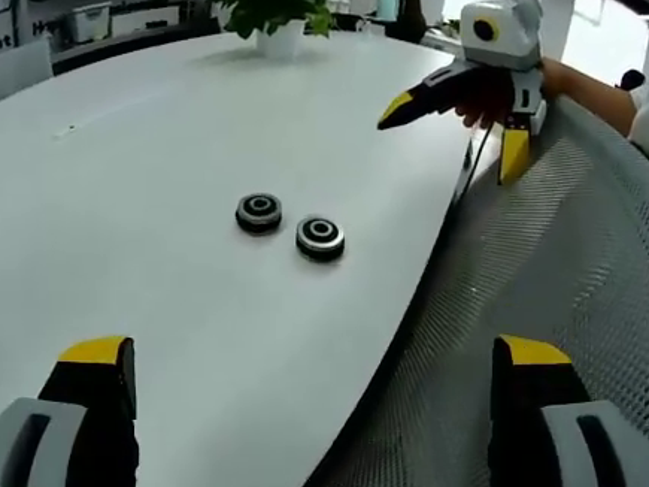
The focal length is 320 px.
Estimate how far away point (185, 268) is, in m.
0.243
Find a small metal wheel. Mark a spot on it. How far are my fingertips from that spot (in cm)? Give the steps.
Where the fingertips would meet: at (336, 346), depth ≈ 11.6 cm
Small metal wheel: at (258, 211), depth ≈ 28.3 cm
Ahead = object depth - fingertip depth = 28.3 - 11.6 = 16.7 cm
Right of the fingertips ≈ -6.6 cm
Down from the fingertips ≈ -4.7 cm
Total distance = √(ahead² + right² + down²) = √(16.7² + (-6.6)² + (-4.7)²) = 18.6 cm
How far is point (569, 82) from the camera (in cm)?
26.6
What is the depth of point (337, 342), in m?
0.208
